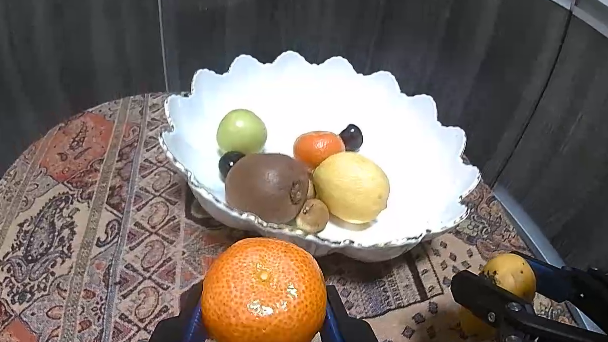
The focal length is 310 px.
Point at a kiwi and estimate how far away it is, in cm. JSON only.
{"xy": [266, 188], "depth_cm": 20.7}
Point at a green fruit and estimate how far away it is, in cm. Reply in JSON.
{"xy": [241, 131], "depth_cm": 26.4}
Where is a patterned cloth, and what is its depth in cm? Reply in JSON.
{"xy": [67, 226], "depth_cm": 23.4}
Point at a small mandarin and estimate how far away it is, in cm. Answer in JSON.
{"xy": [318, 148], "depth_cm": 25.8}
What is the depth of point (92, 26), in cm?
36.3
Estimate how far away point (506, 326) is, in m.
0.09
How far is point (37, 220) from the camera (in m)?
0.23
